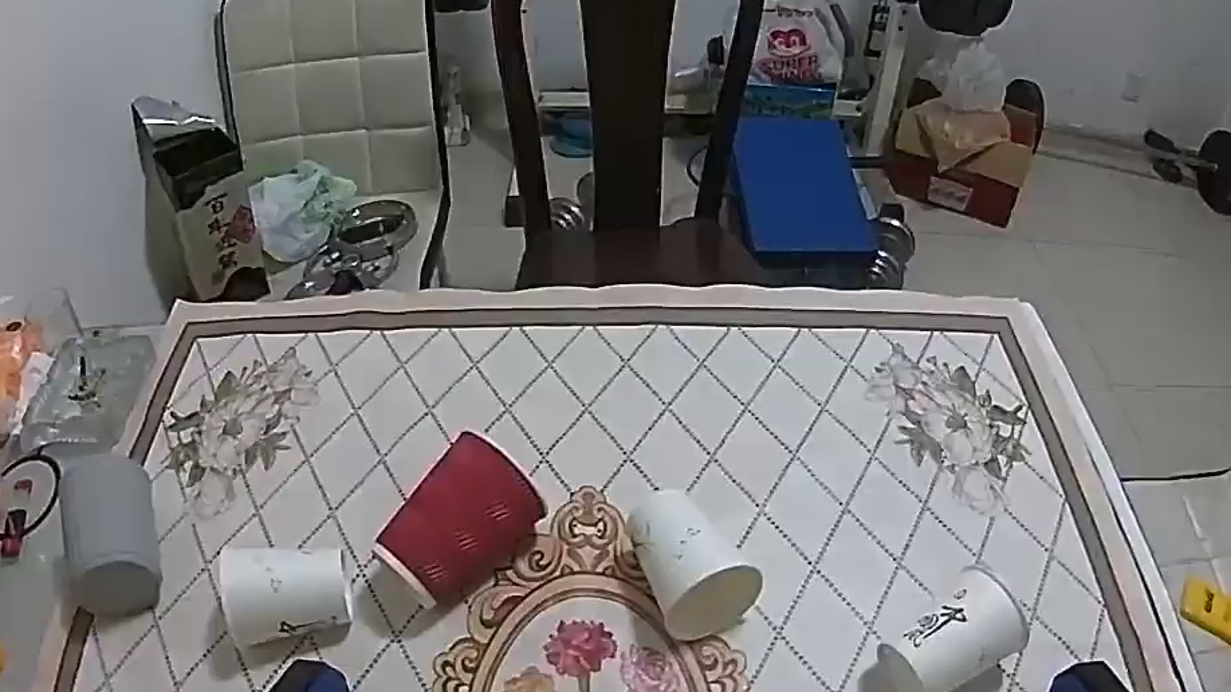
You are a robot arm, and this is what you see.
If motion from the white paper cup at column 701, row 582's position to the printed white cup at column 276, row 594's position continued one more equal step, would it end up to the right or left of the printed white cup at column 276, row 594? left
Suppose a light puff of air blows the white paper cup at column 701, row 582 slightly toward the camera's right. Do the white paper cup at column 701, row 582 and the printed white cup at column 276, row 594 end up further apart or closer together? further apart
